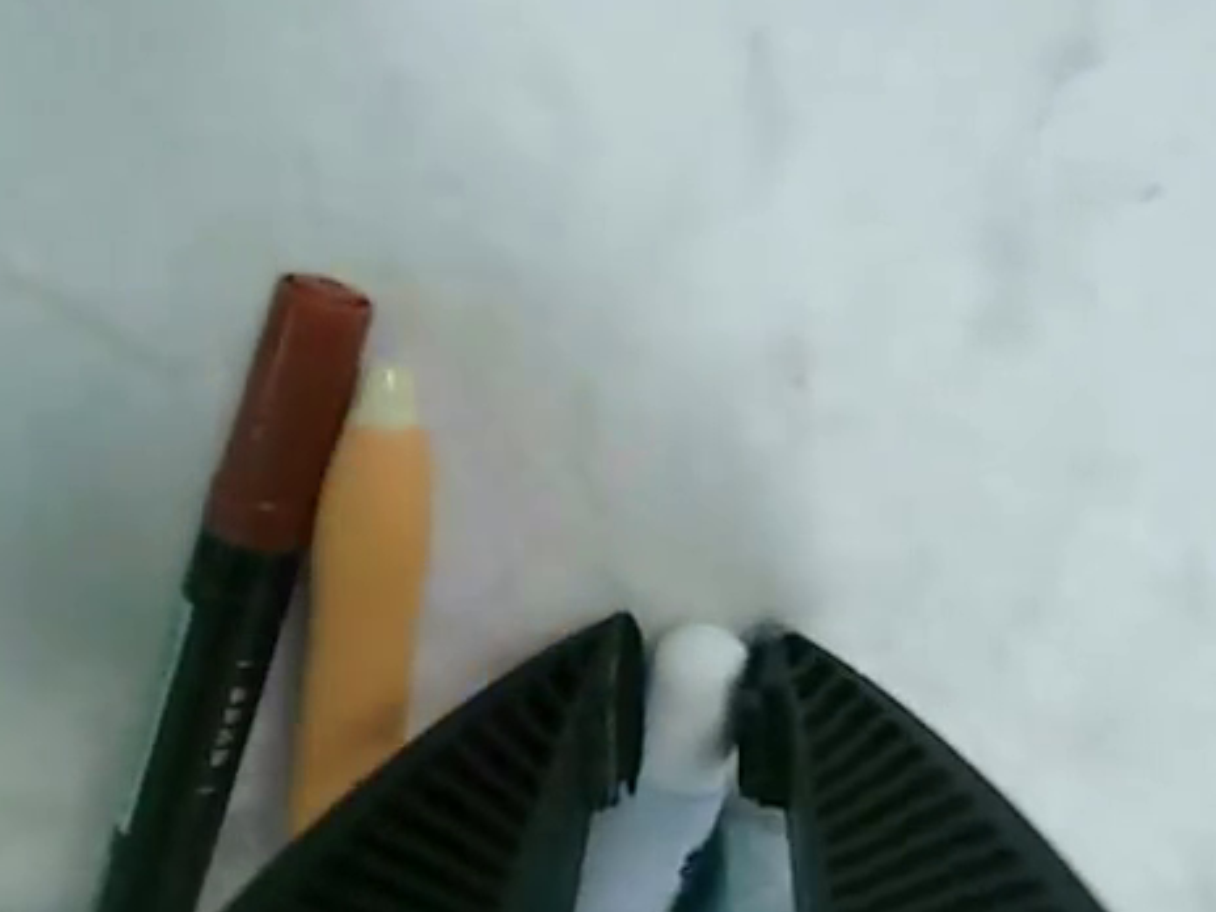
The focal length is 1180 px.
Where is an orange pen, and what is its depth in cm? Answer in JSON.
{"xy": [355, 596], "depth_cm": 12.6}
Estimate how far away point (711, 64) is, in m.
0.12
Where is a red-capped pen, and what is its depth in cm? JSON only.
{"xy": [276, 425], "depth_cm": 12.0}
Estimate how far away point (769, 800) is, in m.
0.12
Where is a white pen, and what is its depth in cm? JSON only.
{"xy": [698, 693], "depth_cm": 13.3}
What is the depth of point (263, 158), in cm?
11.7
